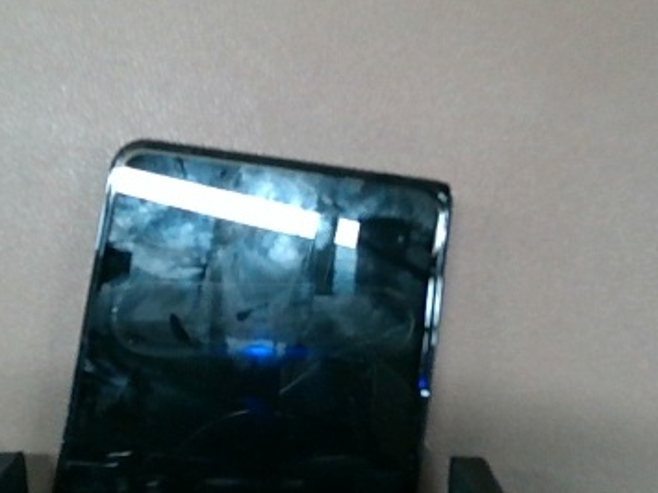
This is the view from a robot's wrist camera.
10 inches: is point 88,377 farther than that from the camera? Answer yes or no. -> No
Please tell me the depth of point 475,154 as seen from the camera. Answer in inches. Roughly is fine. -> Point 475,154 sits about 6 inches away.
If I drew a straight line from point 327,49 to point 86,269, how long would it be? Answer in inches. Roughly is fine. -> It comes to 3 inches.
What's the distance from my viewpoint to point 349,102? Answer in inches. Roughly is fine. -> I'd estimate 6 inches.
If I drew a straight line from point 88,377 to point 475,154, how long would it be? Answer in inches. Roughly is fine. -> roughly 4 inches
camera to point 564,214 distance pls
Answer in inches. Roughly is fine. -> Close to 7 inches.
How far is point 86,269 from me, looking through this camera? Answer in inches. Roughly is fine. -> 6 inches, roughly.
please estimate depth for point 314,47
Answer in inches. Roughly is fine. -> I'd estimate 6 inches.
